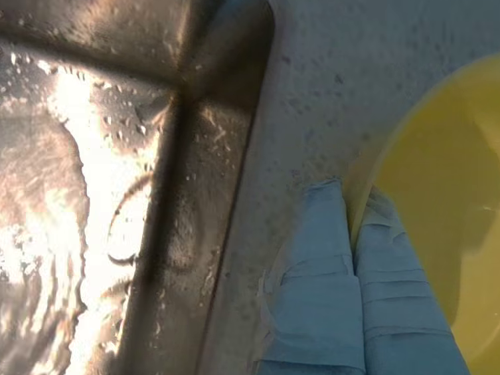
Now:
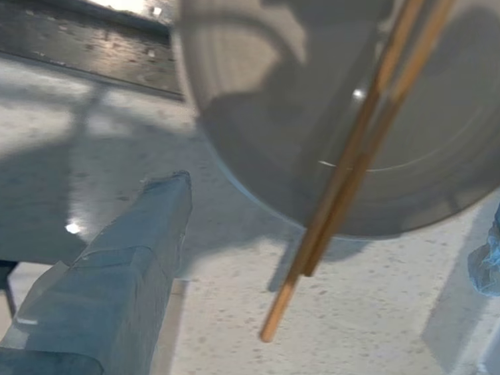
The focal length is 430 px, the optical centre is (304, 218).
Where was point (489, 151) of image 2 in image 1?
out of view
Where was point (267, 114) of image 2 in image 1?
out of view
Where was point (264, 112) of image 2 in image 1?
out of view
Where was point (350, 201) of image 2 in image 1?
out of view
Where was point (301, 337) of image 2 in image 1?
out of view
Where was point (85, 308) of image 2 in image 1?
on the gripper
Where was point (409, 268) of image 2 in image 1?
out of view
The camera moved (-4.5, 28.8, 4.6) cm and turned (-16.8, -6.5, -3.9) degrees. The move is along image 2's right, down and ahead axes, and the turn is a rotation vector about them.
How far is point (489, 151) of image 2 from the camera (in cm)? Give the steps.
Same point in image 1: out of view, so can't triangulate
Depth by eye ≈ 22.9 cm
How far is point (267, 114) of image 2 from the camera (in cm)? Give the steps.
Same point in image 1: out of view, so can't triangulate
Depth by eye ≈ 21.2 cm
